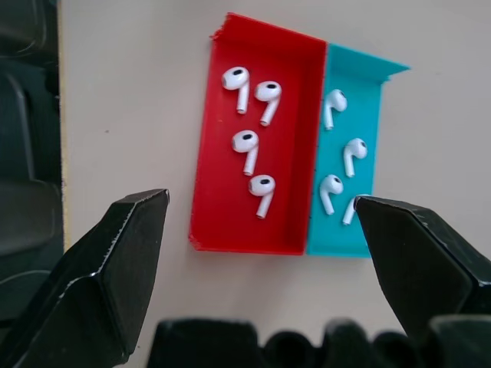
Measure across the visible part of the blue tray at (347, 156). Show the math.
Physical size ≈ 15.0 cm
Edges: (327, 254), (369, 55)
Size in pixels = √((369 − 327)² + (254 − 55)²) = 203 px
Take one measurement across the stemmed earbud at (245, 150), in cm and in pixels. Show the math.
Physical size ≈ 3.1 cm
Edges: (245, 130), (245, 174)
Size in pixels = 174 − 130 = 44 px
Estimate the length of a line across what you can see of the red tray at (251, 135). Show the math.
Physical size ≈ 8.0 cm
Edges: (202, 130), (316, 143)
Size in pixels = √((316 − 202)² + (143 − 130)²) = 115 px
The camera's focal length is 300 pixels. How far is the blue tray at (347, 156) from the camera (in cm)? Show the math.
Depth = focal length × physical size / size in pixels = 300 × 15.0 / 203 = 22.2 cm
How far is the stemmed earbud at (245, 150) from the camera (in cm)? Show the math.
Depth = focal length × physical size / size in pixels = 300 × 3.1 / 44 = 21.1 cm
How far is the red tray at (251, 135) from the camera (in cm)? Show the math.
Depth = focal length × physical size / size in pixels = 300 × 8.0 / 115 = 20.9 cm
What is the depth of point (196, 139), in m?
0.214
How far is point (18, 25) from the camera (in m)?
0.353
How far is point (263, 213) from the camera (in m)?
0.219
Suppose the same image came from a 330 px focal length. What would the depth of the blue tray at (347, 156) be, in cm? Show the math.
Depth = focal length × physical size / size in pixels = 330 × 15.0 / 203 = 24.4 cm
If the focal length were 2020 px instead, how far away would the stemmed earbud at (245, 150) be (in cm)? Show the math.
Depth = focal length × physical size / size in pixels = 2020 × 3.1 / 44 = 142.3 cm
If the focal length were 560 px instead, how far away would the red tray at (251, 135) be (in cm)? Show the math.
Depth = focal length × physical size / size in pixels = 560 × 8.0 / 115 = 39.0 cm
